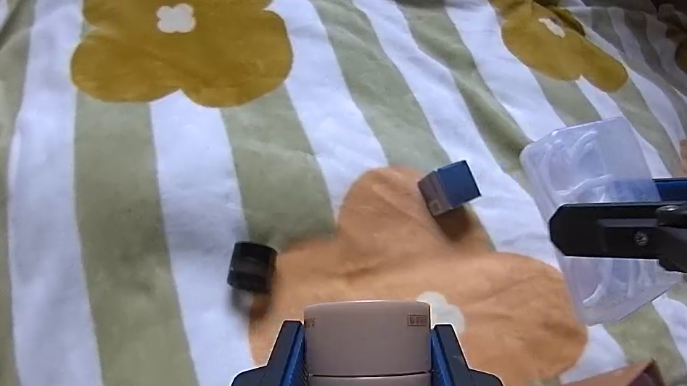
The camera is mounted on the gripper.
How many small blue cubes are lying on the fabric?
Just one.
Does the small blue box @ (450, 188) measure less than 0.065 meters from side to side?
Yep.
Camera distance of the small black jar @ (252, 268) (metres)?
0.331
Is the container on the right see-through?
Yes, it's see-through.
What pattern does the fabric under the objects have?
It has green and white stripes with large flower shapes on top.
